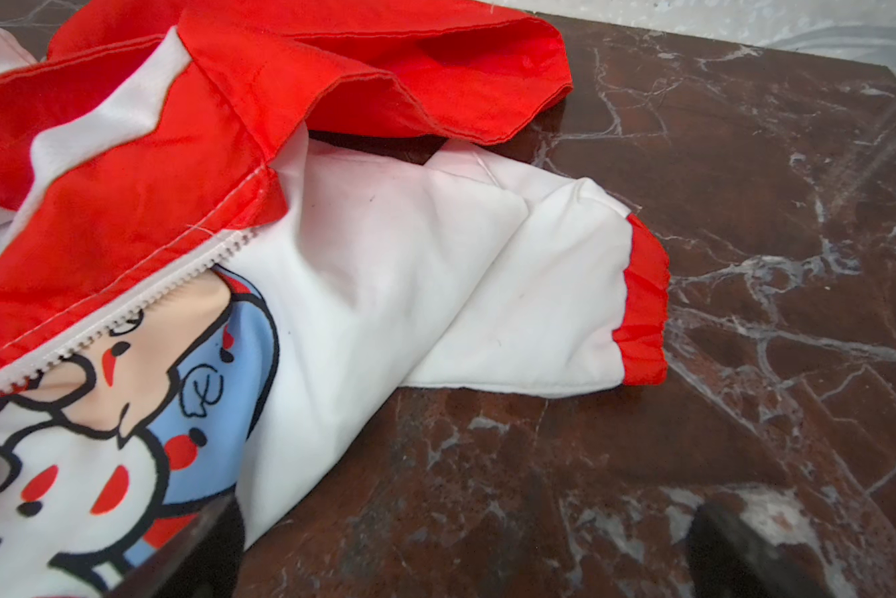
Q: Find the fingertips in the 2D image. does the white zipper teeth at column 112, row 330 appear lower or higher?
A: Higher.
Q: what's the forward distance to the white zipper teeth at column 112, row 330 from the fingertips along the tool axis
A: 6.4 cm.
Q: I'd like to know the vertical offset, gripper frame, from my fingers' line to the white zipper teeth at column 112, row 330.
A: Up: 0.2 cm.
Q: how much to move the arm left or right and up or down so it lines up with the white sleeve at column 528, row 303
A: Right: 2.7 cm, then up: 0.1 cm.
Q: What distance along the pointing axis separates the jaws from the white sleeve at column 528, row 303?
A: 7.8 cm.
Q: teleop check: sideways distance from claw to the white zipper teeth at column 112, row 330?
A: Left: 11.3 cm.
